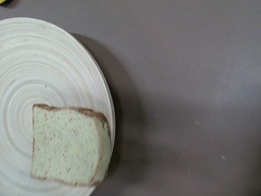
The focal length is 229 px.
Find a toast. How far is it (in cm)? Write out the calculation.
Position in the image: (68, 144)
Endpoints: (67, 185), (74, 106)
Span in pixels = √((74 - 67)² + (185 - 106)²) = 79 px
True span ≈ 11.2 cm
Depth = focal length × true span / span in pixels = 229 × 11.2 / 79 = 32.5 cm
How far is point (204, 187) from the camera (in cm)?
32.7
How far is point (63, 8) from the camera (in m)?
0.353
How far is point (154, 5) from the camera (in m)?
0.318
